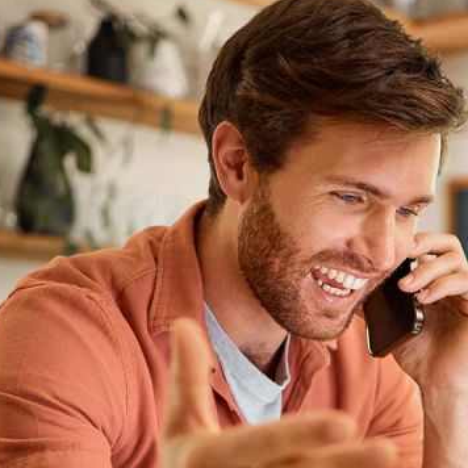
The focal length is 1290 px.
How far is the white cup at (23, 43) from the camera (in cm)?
328.9
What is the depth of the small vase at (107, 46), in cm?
351.8
